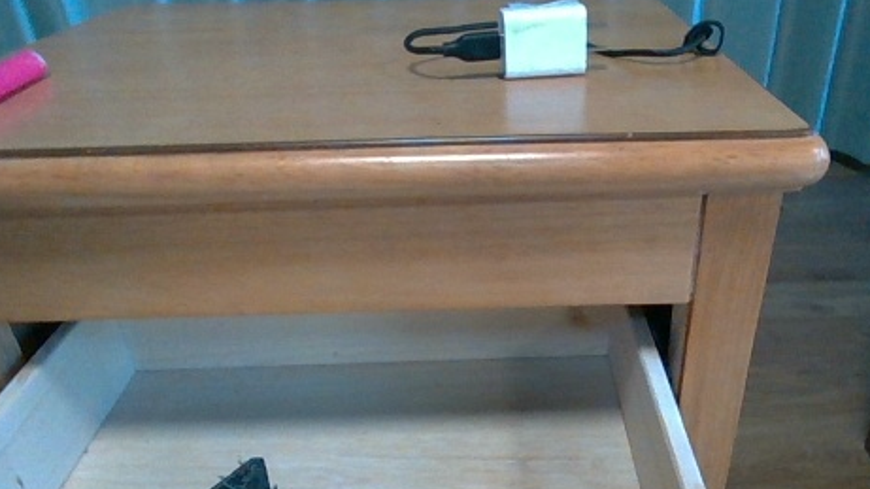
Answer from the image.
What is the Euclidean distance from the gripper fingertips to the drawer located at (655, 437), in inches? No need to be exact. 11 in
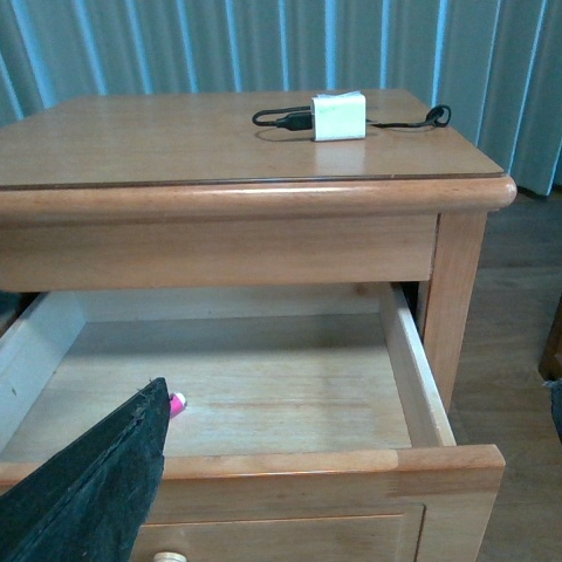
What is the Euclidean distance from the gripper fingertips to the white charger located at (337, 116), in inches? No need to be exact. 14 in
